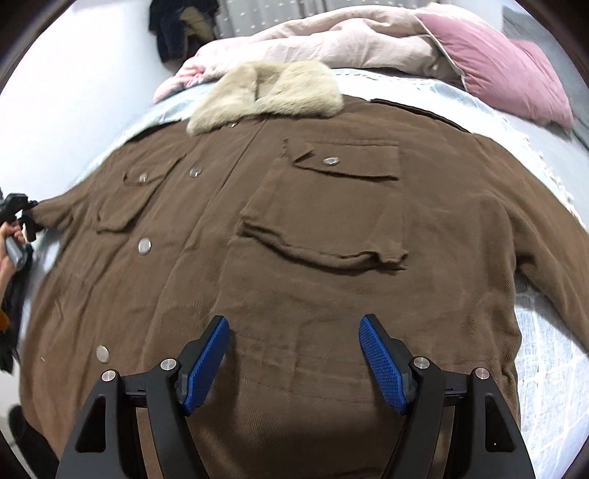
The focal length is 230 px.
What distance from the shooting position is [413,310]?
0.12m

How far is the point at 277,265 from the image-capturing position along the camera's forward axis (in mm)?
154

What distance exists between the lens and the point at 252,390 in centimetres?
11.2

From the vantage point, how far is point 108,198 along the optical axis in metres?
0.27

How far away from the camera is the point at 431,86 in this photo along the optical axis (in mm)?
358

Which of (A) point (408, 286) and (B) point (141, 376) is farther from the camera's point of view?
(A) point (408, 286)

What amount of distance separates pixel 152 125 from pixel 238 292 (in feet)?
1.87

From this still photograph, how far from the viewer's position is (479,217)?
0.440ft

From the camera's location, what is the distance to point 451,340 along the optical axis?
0.342ft

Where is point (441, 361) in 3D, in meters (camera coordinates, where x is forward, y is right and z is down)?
(0.100, 0.083, 0.060)

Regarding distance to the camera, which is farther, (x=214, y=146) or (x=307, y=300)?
(x=214, y=146)

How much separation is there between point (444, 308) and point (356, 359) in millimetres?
62

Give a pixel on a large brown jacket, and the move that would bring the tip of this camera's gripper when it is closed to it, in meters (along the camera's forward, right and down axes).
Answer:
[295, 228], offset (0.033, -0.002, -0.055)

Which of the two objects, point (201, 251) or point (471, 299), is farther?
point (201, 251)

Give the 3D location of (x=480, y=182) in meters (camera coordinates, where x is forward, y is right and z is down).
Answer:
(0.149, 0.169, -0.067)

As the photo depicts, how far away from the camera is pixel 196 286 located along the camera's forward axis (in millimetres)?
155

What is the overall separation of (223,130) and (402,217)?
0.29m

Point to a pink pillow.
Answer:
(508, 77)

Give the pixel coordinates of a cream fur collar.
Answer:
[265,96]

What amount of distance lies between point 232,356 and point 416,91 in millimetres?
574
